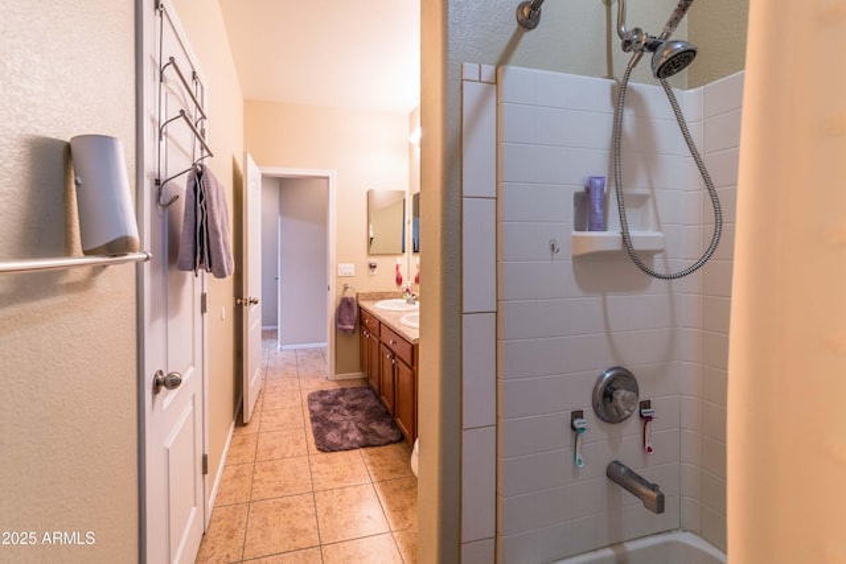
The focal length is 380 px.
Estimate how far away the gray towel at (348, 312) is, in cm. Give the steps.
Opposite edges: (347, 296), (345, 332)
Actual span ≈ 37.2 cm
Span in the image = √((347 − 345)² + (332 − 296)²) = 36 px
Depth = focal length × actual span ÷ span in the image = 380 × 37.2 ÷ 36 = 392.7 cm
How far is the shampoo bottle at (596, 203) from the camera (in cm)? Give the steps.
Opposite edges: (597, 175), (595, 231)
Actual span ≈ 17.2 cm
Span in the image = √((597 − 595)² + (231 − 175)²) = 56 px
Depth = focal length × actual span ÷ span in the image = 380 × 17.2 ÷ 56 = 116.7 cm
